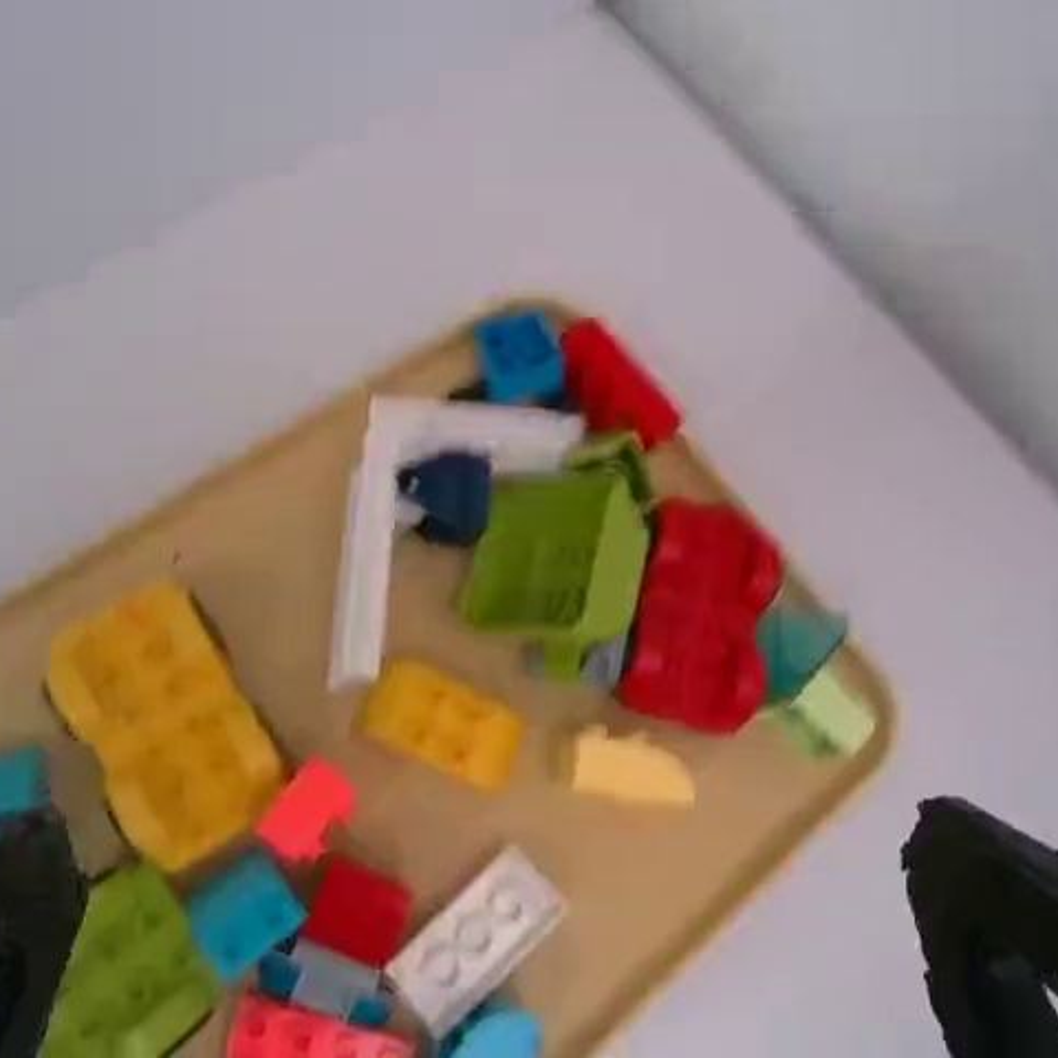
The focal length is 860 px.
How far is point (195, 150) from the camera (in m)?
0.375
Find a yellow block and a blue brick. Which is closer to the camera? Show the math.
Yellow block: pixel (433, 717), depth ≈ 32.9 cm
Blue brick: pixel (521, 351), depth ≈ 37.8 cm
Compare the depths: 32.9 < 37.8
Answer: yellow block
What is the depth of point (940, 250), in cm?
44.3
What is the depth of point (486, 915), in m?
0.318
